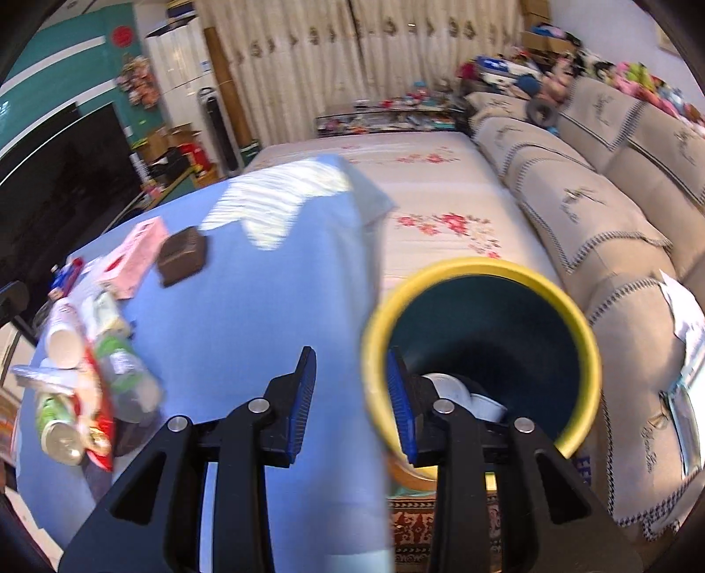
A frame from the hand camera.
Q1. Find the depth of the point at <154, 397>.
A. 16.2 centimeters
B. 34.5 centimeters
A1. A

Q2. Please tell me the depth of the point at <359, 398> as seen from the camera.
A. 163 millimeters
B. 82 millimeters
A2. A

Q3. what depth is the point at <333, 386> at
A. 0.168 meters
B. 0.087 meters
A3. A

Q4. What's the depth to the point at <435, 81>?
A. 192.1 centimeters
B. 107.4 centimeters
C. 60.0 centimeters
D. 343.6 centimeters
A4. A

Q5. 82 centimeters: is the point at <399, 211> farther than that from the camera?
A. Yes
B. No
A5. A

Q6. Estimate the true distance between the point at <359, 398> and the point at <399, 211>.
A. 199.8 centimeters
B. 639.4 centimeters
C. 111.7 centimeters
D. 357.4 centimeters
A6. C

